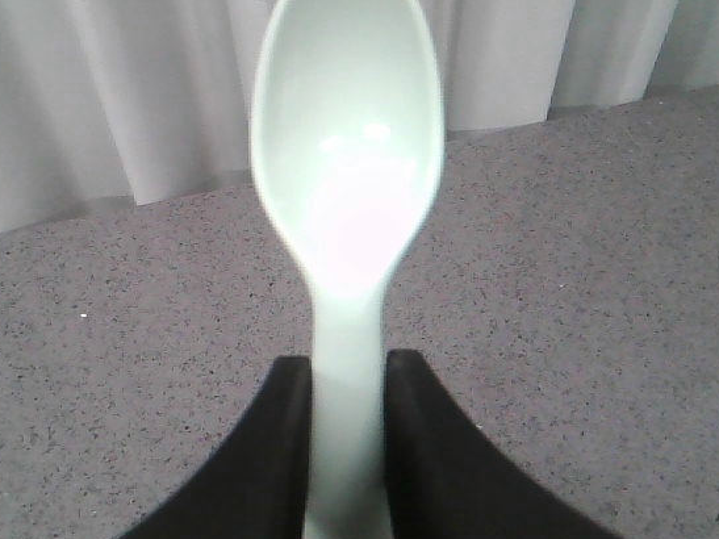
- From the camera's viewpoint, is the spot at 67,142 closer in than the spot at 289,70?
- No
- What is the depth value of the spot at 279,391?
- 10.1 centimetres
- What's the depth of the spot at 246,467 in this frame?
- 8.2 centimetres
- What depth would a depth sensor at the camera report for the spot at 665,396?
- 47.9 centimetres
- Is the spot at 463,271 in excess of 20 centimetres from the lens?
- Yes
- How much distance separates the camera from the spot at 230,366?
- 50.2 centimetres
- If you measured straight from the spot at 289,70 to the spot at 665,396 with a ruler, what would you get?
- 42.6 centimetres
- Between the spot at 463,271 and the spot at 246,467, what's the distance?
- 48.7 centimetres
